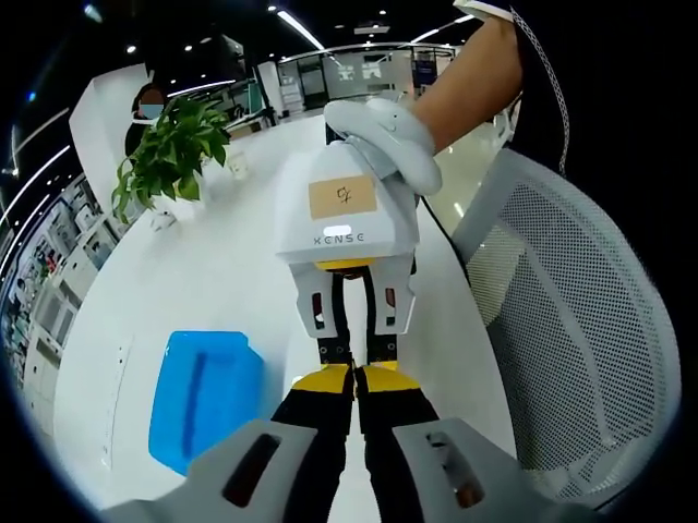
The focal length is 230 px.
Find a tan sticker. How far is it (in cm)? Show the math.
Location: (350, 195)
Endpoints: (310, 201), (374, 192)
Span in the image = sqrt((374 - 310)^2 + (201 - 192)^2) = 65 px
Actual span ≈ 2.4 cm
Distance = focal length * actual span / span in the image = 230 * 2.4 / 65 = 8.5 cm
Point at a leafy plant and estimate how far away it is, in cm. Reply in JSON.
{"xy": [188, 135], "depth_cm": 38.2}
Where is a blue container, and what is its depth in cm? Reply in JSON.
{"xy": [212, 373], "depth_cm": 22.1}
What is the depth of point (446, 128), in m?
0.17
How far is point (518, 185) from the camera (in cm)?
21.8
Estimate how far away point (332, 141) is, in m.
0.12
